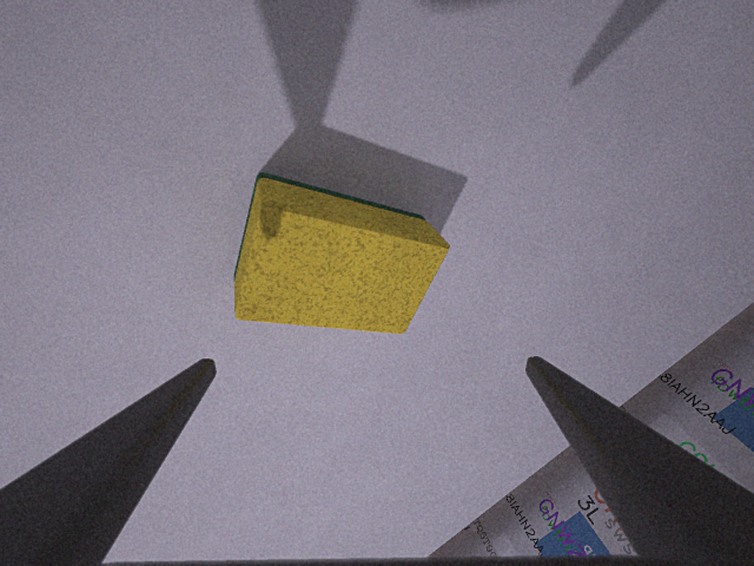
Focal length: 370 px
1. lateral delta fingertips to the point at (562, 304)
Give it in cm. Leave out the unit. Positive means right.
14.5
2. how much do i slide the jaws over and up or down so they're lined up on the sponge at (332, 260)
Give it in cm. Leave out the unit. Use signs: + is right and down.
-1.6, -1.8
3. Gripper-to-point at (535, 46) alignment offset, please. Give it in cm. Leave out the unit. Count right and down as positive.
7.3, -10.2
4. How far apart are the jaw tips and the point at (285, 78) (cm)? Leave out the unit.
11.0
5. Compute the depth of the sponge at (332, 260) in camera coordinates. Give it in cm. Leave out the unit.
15.0
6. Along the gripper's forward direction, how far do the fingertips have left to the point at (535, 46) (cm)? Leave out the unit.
9.2
